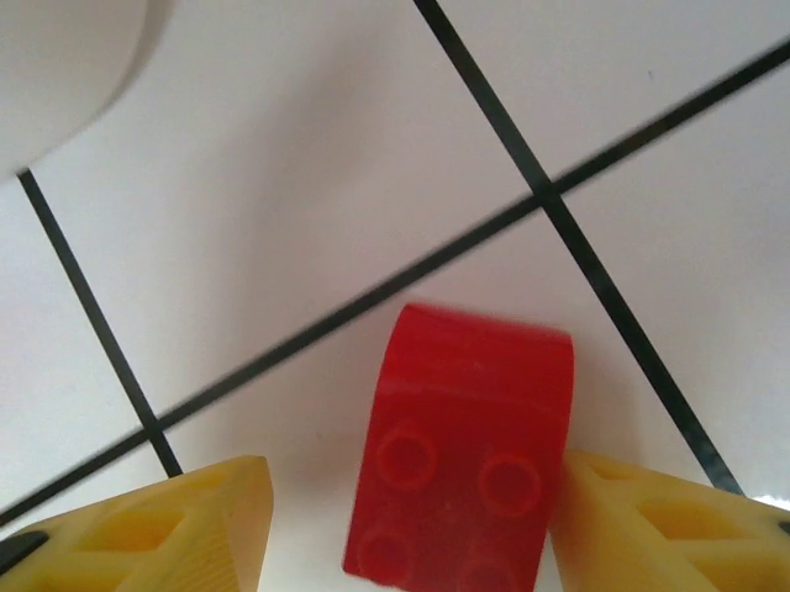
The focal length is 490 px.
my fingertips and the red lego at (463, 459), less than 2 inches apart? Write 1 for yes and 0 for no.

1

